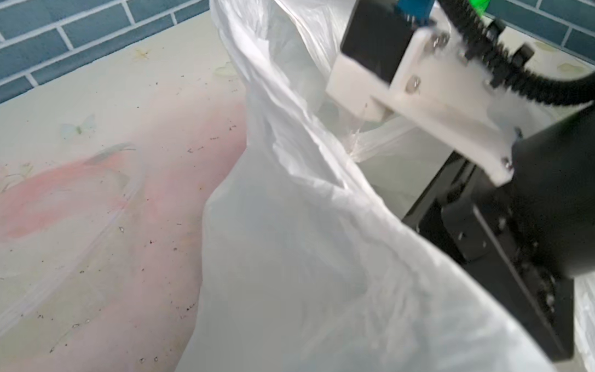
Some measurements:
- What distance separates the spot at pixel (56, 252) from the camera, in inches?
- Maybe 15.7 inches.
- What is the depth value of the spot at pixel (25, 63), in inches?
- Roughly 22.0 inches from the viewpoint.
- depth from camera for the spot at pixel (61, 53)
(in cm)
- About 57.8 centimetres from the camera.
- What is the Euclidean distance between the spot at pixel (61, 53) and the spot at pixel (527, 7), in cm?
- Somewhere around 74.0 centimetres.
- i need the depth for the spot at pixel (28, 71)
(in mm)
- Approximately 565 millimetres.
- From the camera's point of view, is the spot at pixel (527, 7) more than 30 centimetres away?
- yes
